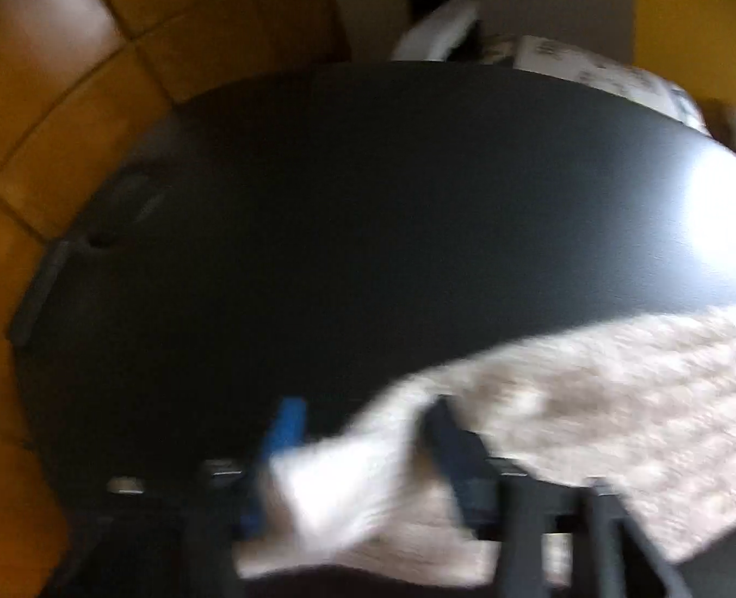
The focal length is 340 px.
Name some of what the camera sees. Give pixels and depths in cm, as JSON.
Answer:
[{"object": "table", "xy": [363, 232], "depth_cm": 19.2}]

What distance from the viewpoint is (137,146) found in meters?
0.425

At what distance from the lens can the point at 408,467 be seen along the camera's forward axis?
116mm

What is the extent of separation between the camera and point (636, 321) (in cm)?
12.7

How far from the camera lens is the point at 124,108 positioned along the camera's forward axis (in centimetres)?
44.8

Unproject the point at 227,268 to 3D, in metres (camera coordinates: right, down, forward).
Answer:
(-0.090, -0.020, 0.202)

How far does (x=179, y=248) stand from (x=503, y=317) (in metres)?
0.230

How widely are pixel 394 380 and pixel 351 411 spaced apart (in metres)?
0.023

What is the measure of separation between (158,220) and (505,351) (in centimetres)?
30.0

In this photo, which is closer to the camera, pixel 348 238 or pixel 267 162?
pixel 348 238

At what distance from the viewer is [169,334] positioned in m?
0.185

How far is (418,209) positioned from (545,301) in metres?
0.091

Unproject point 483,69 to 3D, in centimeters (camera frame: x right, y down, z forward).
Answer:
(12.7, -25.2, 28.7)

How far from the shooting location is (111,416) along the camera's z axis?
0.535ft

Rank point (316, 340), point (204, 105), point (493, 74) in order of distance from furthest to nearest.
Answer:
point (204, 105) > point (493, 74) > point (316, 340)

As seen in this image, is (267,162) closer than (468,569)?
No

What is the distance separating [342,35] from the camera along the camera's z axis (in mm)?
817

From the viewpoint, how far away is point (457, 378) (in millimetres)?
136
